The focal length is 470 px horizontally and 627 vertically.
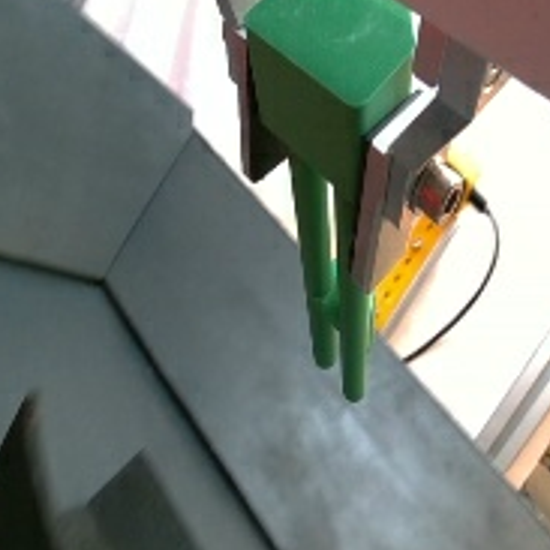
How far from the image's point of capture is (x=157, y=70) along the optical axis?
2.666ft

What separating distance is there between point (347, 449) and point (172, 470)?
6.26 inches

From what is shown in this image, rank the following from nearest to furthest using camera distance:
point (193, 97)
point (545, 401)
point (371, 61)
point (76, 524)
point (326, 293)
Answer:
1. point (371, 61)
2. point (326, 293)
3. point (76, 524)
4. point (545, 401)
5. point (193, 97)

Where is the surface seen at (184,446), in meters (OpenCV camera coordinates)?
(-0.078, 0.112, 0.409)

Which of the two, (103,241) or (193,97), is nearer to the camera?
(103,241)

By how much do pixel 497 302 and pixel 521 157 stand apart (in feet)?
0.44

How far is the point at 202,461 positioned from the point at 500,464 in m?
0.31

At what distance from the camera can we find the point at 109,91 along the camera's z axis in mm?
520

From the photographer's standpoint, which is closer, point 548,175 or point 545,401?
point 545,401

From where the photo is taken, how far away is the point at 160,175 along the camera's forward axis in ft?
1.93

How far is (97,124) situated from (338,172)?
0.44m

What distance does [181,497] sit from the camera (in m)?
0.36

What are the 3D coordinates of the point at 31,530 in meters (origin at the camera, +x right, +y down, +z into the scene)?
(-0.101, 0.079, 0.193)

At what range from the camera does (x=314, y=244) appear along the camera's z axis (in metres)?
0.17

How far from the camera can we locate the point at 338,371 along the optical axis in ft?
1.55

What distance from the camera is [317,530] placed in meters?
0.39

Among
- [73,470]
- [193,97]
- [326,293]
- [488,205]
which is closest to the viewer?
[326,293]

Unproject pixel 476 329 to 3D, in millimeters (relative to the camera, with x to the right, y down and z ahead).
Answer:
(239, 48, 548)

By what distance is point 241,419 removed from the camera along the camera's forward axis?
0.43m

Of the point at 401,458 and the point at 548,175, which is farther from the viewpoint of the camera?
the point at 548,175

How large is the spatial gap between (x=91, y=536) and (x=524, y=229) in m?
0.51

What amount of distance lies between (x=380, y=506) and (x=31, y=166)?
0.39m

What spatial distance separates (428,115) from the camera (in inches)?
4.24
